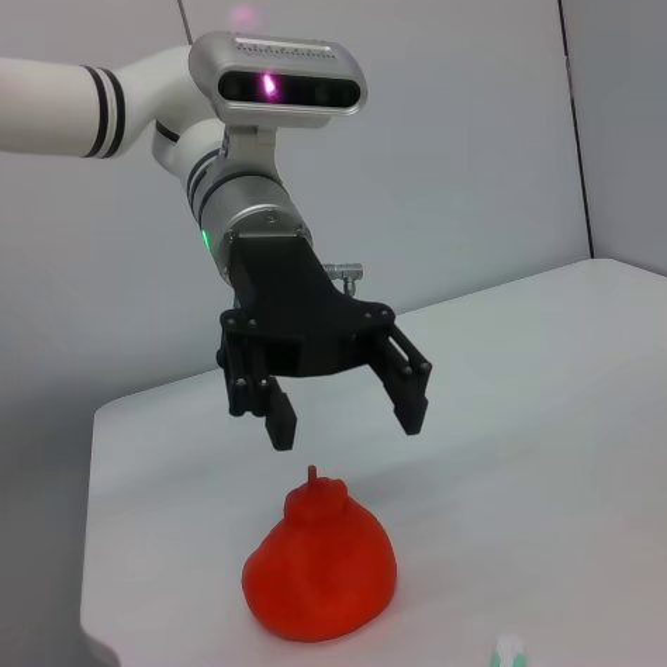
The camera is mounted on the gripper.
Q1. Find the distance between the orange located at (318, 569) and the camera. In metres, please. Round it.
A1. Roughly 0.45 metres from the viewpoint.

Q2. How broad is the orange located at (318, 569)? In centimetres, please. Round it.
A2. I'd put it at 7 centimetres.

